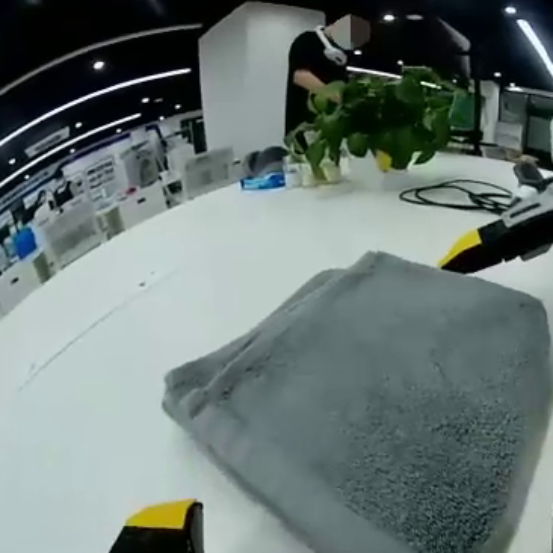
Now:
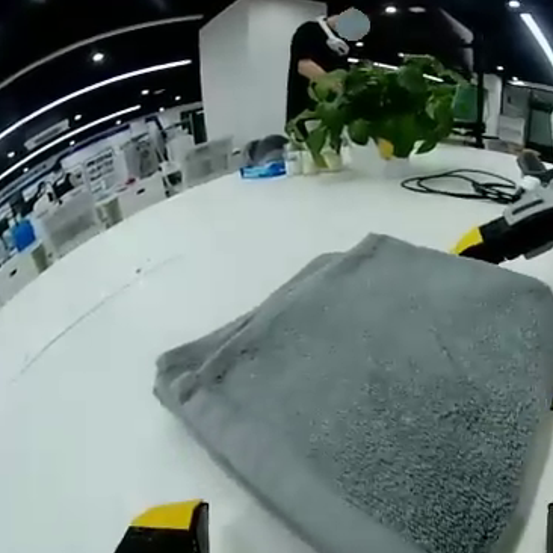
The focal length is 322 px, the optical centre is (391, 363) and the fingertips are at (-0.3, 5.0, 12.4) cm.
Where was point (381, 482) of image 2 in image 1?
[378, 489]
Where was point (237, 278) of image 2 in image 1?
[239, 294]
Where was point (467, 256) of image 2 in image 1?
[462, 271]
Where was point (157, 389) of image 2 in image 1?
[166, 403]
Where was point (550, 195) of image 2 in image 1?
[547, 200]
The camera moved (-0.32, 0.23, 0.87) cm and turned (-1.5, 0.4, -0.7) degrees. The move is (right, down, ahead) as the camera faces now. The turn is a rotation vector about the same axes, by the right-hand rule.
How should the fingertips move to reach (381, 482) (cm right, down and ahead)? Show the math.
Match in image 1: (378, 489)
Lens distortion: small
Without the rotation = (378, 489) rotated by (1.5, -0.4, 0.7) degrees = (374, 479)
Parallax in x = 374 - 381 = -7 px, too small to triangulate
Estimated depth ~ 10.9 cm
Right of the camera ~ -0.3 cm
Down from the camera ~ 4.2 cm
From the fingertips = (right, down, depth) - fingertips = (-0.3, 4.2, 10.9) - (-0.3, 5.0, 12.4) = (0.0, -0.8, -1.5) cm
Would closing now pinch that exact spot? yes
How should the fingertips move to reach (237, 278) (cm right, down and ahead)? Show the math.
Match in image 1: (239, 294)
Lens distortion: too large to triangulate
Estimated depth ~ 28.1 cm
Right of the camera ~ -15.0 cm
Down from the camera ~ -8.2 cm
From the fingertips = (right, down, depth) - fingertips = (-15.0, -8.2, 28.1) - (-0.3, 5.0, 12.4) = (-14.7, -13.2, 15.7) cm
Would closing now pinch that exact spot? no
